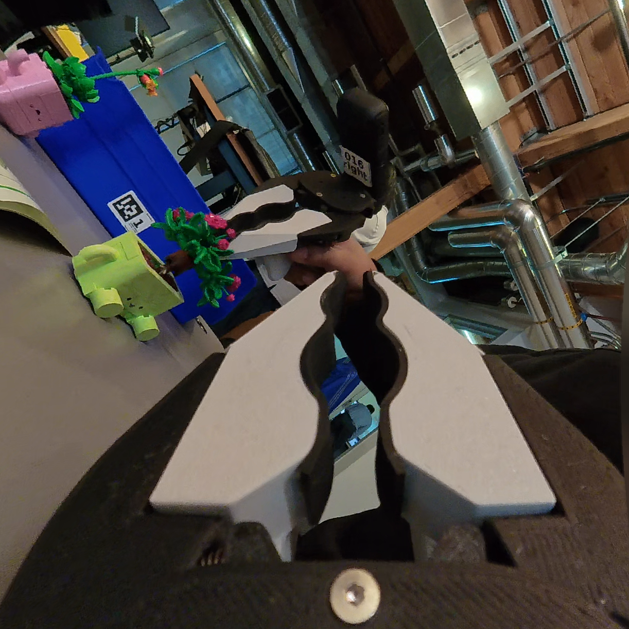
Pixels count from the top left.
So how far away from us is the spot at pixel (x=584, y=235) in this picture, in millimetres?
3012
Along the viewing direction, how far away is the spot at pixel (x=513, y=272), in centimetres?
283.4
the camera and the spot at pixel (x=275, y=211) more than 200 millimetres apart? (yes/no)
Yes.
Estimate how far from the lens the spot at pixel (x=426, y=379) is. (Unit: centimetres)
8.6
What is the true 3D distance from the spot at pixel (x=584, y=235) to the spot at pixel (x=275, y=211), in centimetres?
345.4
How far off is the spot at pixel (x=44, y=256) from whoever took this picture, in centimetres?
26.5
